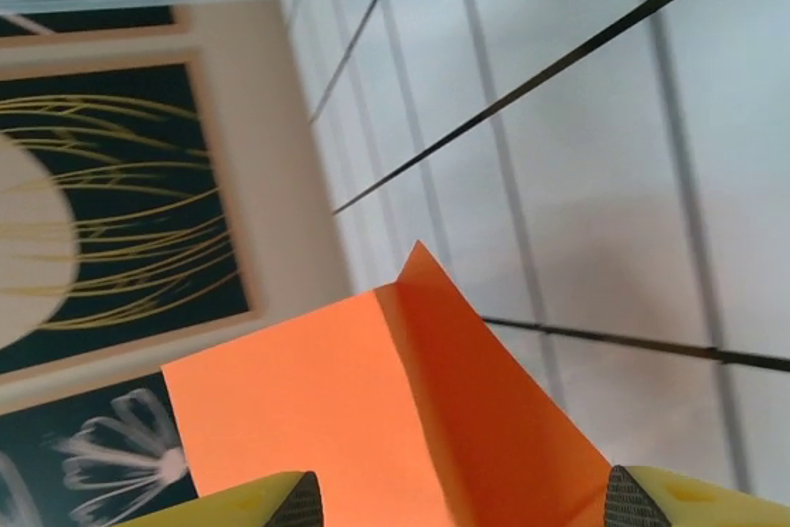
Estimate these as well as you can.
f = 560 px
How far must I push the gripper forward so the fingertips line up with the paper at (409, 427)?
5.5cm
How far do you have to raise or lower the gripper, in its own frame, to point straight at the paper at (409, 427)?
3.1cm down
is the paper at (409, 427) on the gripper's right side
No
